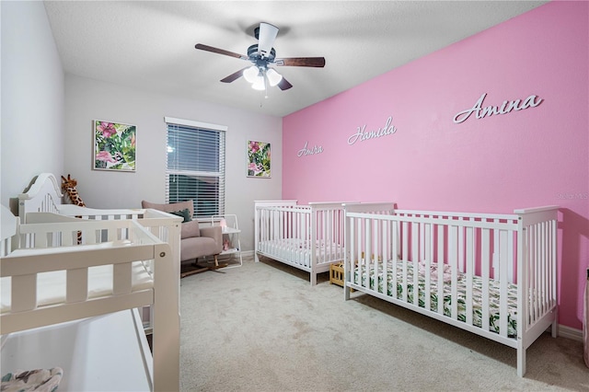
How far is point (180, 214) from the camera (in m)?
3.391
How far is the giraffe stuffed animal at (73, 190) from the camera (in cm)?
280.3
